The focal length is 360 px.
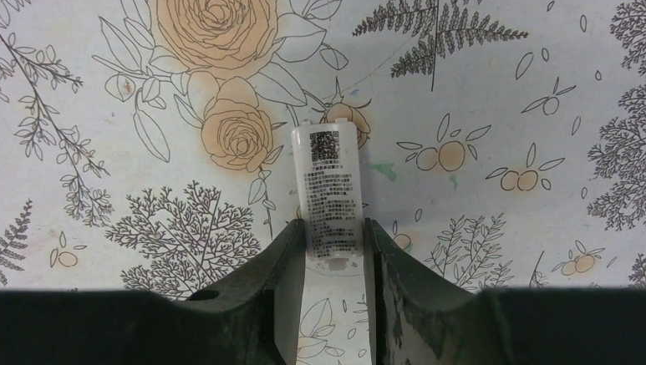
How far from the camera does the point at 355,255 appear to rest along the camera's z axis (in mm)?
153

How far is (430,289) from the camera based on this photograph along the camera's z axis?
0.245ft

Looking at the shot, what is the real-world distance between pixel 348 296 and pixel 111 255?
0.103 metres

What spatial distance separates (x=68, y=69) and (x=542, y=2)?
0.525 ft

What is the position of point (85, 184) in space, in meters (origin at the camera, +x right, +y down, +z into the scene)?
(-0.089, 0.001, 0.138)

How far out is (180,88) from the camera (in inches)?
4.92

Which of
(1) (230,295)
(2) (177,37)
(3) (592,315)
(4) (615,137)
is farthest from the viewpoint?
(4) (615,137)

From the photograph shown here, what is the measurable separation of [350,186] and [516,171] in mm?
69

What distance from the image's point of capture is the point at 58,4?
0.369 feet

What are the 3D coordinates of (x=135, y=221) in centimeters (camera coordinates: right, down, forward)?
(-7.4, 1.6, 14.6)

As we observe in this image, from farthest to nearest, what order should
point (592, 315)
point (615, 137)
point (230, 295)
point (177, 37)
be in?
point (615, 137) > point (177, 37) > point (230, 295) > point (592, 315)

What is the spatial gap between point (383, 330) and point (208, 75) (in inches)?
3.83

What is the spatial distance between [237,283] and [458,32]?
0.351ft

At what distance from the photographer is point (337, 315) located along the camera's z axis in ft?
0.567

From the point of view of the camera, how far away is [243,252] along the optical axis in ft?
0.507

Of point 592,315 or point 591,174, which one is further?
point 591,174

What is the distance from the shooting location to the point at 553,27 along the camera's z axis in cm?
12.2

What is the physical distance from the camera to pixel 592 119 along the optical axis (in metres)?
0.137

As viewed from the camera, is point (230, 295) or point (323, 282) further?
point (323, 282)

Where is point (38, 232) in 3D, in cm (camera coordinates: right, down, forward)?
(-11.2, 2.0, 14.5)

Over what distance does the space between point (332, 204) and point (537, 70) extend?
0.298ft

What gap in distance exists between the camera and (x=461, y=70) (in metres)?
0.127
